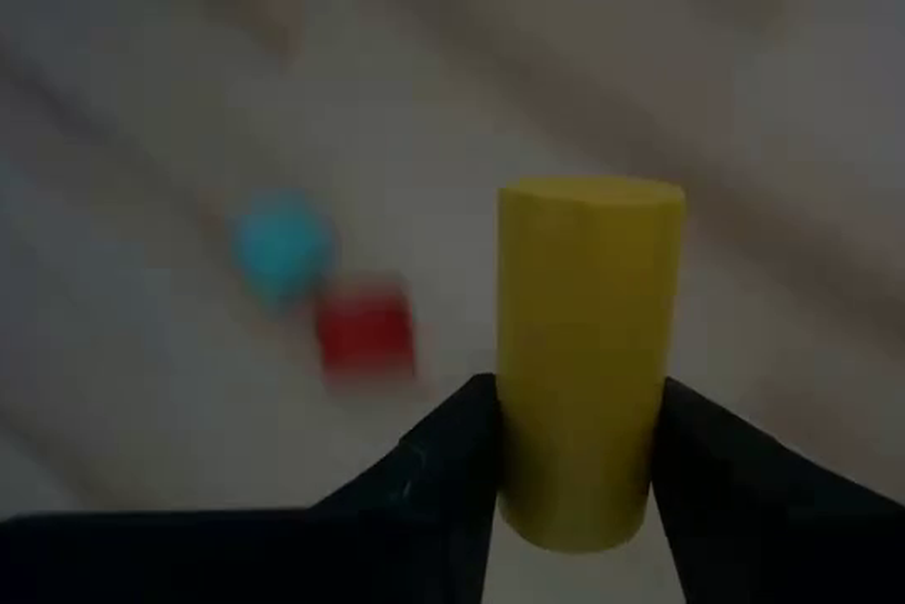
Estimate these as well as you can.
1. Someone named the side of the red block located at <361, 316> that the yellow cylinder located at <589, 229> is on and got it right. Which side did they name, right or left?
Right.
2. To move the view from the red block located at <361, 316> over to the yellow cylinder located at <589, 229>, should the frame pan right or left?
Right.
